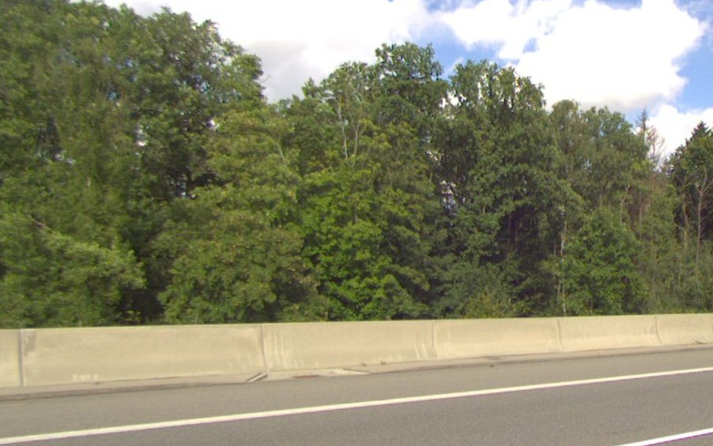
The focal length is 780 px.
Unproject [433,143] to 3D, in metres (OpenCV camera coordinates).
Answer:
(7.14, -6.95, 72.14)

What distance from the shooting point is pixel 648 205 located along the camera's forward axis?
66.9m

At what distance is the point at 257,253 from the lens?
3814 centimetres

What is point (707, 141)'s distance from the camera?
73704mm

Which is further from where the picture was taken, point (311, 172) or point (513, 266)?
point (513, 266)

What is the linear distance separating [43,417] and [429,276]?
49.9 metres

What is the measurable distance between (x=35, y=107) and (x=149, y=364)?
44.8m

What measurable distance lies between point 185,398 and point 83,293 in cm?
2864

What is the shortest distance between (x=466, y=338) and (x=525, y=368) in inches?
73.1

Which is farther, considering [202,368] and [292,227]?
[292,227]

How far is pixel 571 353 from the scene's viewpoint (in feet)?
53.1

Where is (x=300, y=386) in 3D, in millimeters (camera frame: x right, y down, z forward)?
(-805, 2342, 11875)

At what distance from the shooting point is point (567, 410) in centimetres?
912

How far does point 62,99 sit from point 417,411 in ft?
124

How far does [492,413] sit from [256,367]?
5212 millimetres

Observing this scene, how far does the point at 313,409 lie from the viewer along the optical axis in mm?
9551

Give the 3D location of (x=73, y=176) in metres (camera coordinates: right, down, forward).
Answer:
(-13.97, -2.15, 43.19)

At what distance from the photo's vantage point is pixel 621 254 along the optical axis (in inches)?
1999

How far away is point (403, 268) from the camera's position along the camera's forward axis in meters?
49.8

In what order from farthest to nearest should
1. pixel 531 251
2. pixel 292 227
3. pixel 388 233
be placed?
1. pixel 531 251
2. pixel 388 233
3. pixel 292 227

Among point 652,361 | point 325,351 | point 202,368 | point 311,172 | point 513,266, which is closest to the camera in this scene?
point 202,368

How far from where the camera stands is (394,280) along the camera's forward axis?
159ft

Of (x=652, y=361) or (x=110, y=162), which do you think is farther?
(x=110, y=162)
